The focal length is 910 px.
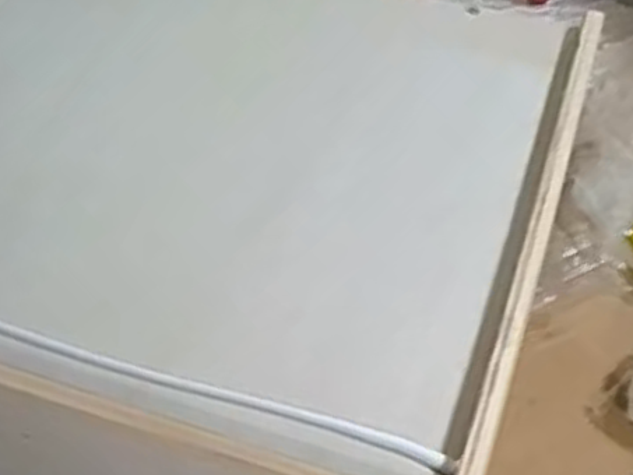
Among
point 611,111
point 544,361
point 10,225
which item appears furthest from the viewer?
point 611,111

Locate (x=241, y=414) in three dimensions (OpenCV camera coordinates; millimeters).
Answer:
(-33, 77, 390)

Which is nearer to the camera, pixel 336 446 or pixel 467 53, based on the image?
pixel 336 446

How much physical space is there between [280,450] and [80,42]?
0.29 m

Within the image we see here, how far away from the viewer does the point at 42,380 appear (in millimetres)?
392

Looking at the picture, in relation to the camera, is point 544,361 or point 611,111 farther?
point 611,111

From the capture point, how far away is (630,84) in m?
0.92

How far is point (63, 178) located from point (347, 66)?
0.17m

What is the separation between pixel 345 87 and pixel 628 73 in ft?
1.69

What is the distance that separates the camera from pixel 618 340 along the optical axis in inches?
28.40

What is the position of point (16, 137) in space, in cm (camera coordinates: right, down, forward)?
(-16.6, -5.5, 49.4)

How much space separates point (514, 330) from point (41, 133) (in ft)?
0.91

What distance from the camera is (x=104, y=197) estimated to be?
1.586 ft

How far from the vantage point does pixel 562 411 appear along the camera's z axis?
0.67 m

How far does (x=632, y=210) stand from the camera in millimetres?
814

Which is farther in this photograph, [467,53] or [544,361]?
[544,361]

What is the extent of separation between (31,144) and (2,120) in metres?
0.02

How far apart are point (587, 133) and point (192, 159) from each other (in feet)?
1.50

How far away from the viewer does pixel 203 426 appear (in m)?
0.38

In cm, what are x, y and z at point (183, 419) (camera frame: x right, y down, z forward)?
(-5.7, 7.9, 38.4)

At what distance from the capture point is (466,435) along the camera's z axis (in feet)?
1.24

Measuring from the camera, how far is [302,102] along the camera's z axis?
1.696 ft

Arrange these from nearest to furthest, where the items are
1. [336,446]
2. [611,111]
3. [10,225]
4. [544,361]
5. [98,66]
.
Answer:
1. [336,446]
2. [10,225]
3. [98,66]
4. [544,361]
5. [611,111]
